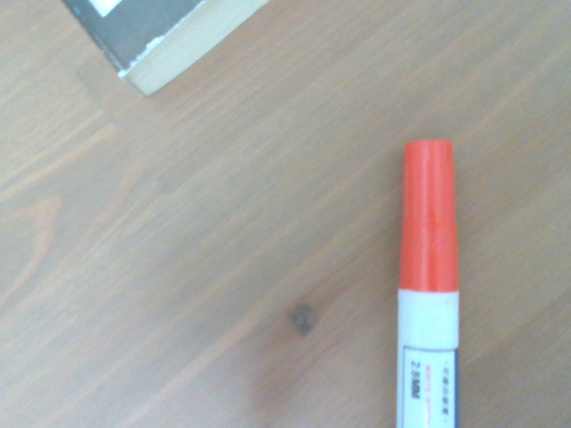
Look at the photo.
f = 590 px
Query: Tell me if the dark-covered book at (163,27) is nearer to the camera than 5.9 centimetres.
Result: no
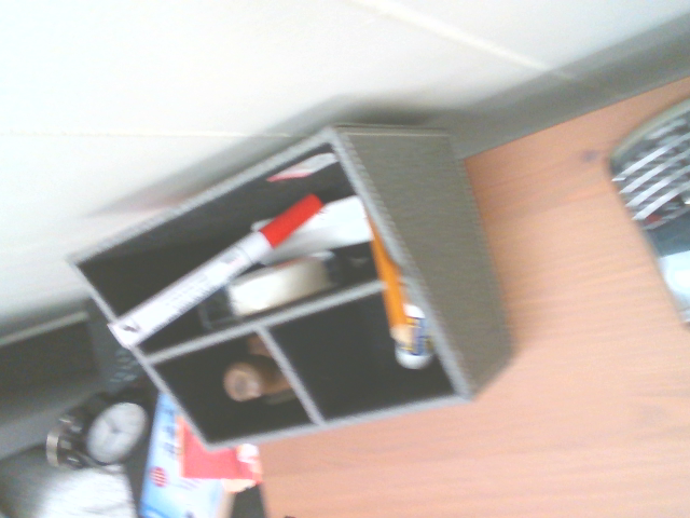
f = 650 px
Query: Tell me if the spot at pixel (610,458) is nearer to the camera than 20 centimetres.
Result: no
